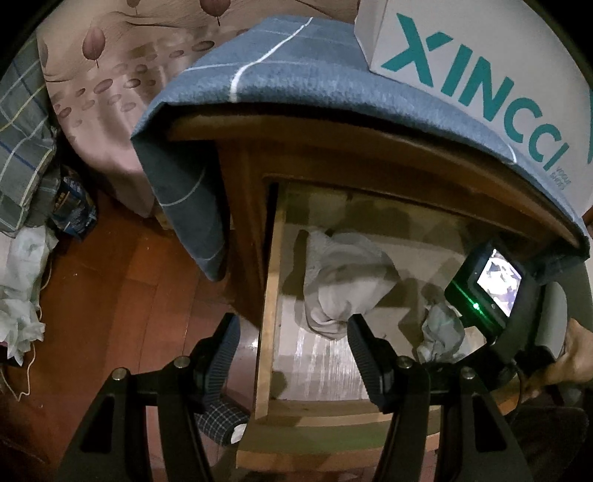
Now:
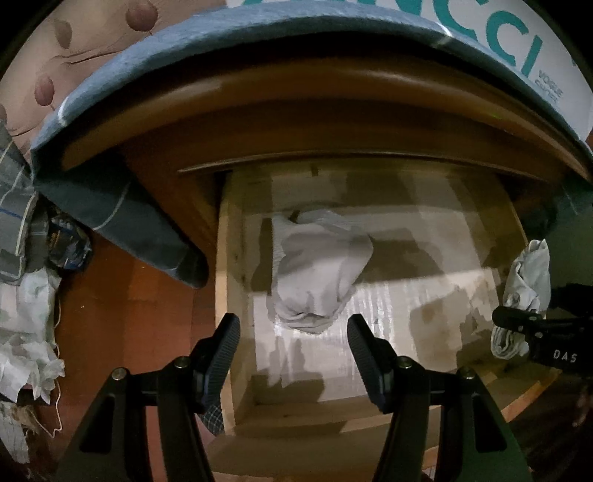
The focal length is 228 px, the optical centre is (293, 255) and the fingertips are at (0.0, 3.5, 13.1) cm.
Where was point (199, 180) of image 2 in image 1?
[265, 185]
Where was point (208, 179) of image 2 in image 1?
[268, 185]
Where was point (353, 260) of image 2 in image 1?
[386, 283]
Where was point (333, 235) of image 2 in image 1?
[369, 258]
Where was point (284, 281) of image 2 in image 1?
[324, 290]
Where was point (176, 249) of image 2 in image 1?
[216, 241]
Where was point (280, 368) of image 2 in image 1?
[302, 367]
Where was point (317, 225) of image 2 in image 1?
[357, 247]
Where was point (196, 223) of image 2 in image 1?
[251, 223]
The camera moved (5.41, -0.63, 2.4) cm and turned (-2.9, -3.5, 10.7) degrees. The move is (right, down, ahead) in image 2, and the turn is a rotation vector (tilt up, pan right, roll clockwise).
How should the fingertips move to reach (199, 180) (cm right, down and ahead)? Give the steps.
Same point in image 1: (265, 185)
Lens distortion: too large to triangulate
Estimated depth ≈ 17.1 cm
Right of the camera ≈ -7.8 cm
Down from the camera ≈ -6.2 cm
From the fingertips = (right, down, depth) - fingertips = (-7.8, -6.2, 17.1) - (0.0, 3.5, 13.1) = (-7.8, -9.7, 4.0) cm
Between the fingers? no
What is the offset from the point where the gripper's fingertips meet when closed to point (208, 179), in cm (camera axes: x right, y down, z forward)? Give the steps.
Same point in image 1: (268, 185)
Lens distortion: too large to triangulate
Estimated depth ≈ 18.9 cm
Right of the camera ≈ -7.7 cm
Down from the camera ≈ -6.9 cm
From the fingertips = (right, down, depth) - fingertips = (-7.7, -6.9, 18.9) - (0.0, 3.5, 13.1) = (-7.7, -10.4, 5.8) cm
Between the fingers? no
